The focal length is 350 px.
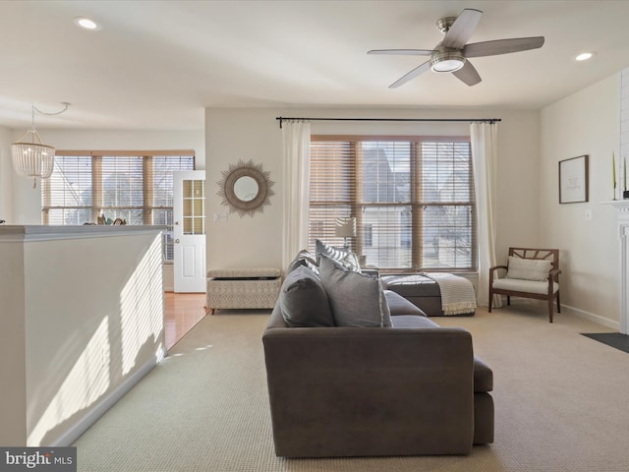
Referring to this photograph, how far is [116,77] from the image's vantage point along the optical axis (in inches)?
152

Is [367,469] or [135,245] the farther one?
[135,245]

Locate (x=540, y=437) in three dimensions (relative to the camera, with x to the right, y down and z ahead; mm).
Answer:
(1225, 1092, 1875)

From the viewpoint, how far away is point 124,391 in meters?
2.40

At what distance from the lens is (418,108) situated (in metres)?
4.99

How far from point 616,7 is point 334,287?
3061 mm

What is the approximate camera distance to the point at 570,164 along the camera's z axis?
14.7 feet

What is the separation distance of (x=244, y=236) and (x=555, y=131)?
4.58 meters

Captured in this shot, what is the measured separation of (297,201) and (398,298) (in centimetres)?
220

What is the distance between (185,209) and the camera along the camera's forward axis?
20.2 feet

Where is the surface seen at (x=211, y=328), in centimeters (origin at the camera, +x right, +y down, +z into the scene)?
(-118, 106, 396)

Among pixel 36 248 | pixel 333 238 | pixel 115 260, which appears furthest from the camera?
pixel 333 238

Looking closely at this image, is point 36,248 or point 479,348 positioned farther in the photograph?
point 479,348

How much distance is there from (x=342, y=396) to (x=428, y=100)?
4218 millimetres

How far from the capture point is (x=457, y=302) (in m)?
4.33

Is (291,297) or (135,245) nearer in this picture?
(291,297)

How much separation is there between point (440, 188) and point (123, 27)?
427cm

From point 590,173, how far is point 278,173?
3938 millimetres

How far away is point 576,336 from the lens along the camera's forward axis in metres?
3.56

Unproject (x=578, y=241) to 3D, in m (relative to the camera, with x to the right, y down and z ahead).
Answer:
(3.36, 0.07, 4.40)

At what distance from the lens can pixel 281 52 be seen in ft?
10.8

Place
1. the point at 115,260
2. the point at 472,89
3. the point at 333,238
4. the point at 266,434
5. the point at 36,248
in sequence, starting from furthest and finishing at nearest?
1. the point at 333,238
2. the point at 472,89
3. the point at 115,260
4. the point at 266,434
5. the point at 36,248

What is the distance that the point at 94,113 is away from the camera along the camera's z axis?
5148 mm
